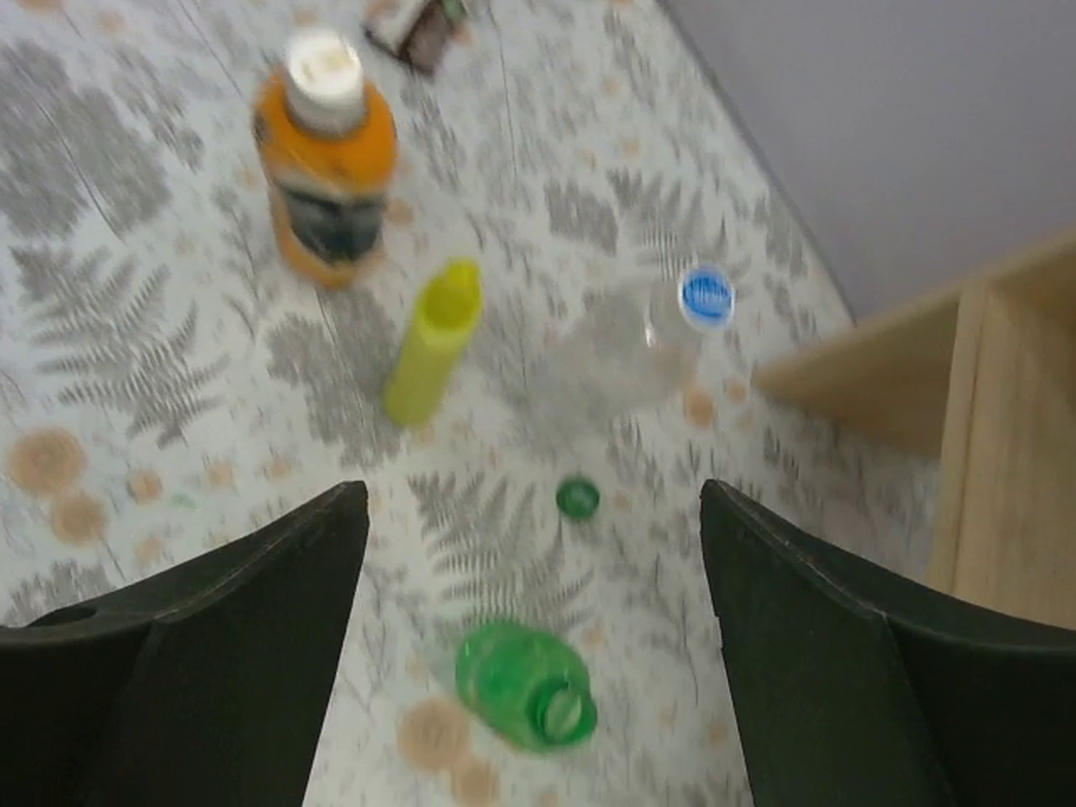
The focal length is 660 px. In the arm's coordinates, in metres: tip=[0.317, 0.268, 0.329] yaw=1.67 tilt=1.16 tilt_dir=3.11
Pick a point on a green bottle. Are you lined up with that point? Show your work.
Green bottle: pixel (522, 680)
Spot straight below the gripper: (409, 561)
Error right in the picture ≈ 0.048 m
Error up in the picture ≈ -0.063 m
Picture right, in the arm's axes = (cos(yaw), sin(yaw)) = (cos(1.67), sin(1.67)) = (-0.099, 0.995)
Picture up, in the arm's axes = (-sin(yaw), cos(yaw)) = (-0.995, -0.099)
Move = error right × picture right + error up × picture up = 0.048 × (-0.099, 0.995) + (-0.063) × (-0.995, -0.099) = (0.058, 0.054) m
Goal = tip + move = (0.317, 0.268) + (0.058, 0.054) = (0.375, 0.322) m
Length of the move = √(0.058² + 0.054²) = 0.079 m
Lined up (within 0.02 m)? 0.079 ≥ 0.02, so no
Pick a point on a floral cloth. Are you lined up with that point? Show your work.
Floral cloth: pixel (189, 394)
Spot straight below the gripper: (409, 561)
Error right in the picture ≈ -0.146 m
Error up in the picture ≈ 0.102 m
Picture right, in the arm's axes = (cos(yaw), sin(yaw)) = (cos(1.67), sin(1.67)) = (-0.099, 0.995)
Picture up, in the arm's axes = (-sin(yaw), cos(yaw)) = (-0.995, -0.099)
Move = error right × picture right + error up × picture up = -0.146 × (-0.099, 0.995) + 0.102 × (-0.995, -0.099) = (-0.087, -0.155) m
Goal = tip + move = (0.317, 0.268) + (-0.087, -0.155) = (0.230, 0.113) m
Length of the move = √((-0.087)² + (-0.155)²) = 0.178 m
Lined up (within 0.02 m)? 0.178 ≥ 0.02, so no
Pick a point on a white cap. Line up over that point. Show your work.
White cap: pixel (323, 68)
Spot straight below the gripper: (409, 561)
Error right in the picture ≈ -0.065 m
Error up in the picture ≈ 0.192 m
Picture right, in the arm's axes = (cos(yaw), sin(yaw)) = (cos(1.67), sin(1.67)) = (-0.099, 0.995)
Picture up, in the arm's axes = (-sin(yaw), cos(yaw)) = (-0.995, -0.099)
Move = error right × picture right + error up × picture up = -0.065 × (-0.099, 0.995) + 0.192 × (-0.995, -0.099) = (-0.185, -0.084) m
Goal = tip + move = (0.317, 0.268) + (-0.185, -0.084) = (0.132, 0.184) m
Length of the move = √((-0.185)² + (-0.084)²) = 0.203 m
Already lined up (within 0.02 m)? 0.203 ≥ 0.02, so no
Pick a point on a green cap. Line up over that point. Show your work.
Green cap: pixel (577, 495)
Spot straight below the gripper: (409, 561)
Error right in the picture ≈ 0.113 m
Error up in the picture ≈ 0.046 m
Picture right, in the arm's axes = (cos(yaw), sin(yaw)) = (cos(1.67), sin(1.67)) = (-0.099, 0.995)
Picture up, in the arm's axes = (-sin(yaw), cos(yaw)) = (-0.995, -0.099)
Move = error right × picture right + error up × picture up = 0.113 × (-0.099, 0.995) + 0.046 × (-0.995, -0.099) = (-0.057, 0.108) m
Goal = tip + move = (0.317, 0.268) + (-0.057, 0.108) = (0.260, 0.376) m
Length of the move = √((-0.057)² + 0.108²) = 0.122 m
Already lined up (within 0.02 m)? 0.122 ≥ 0.02, so no
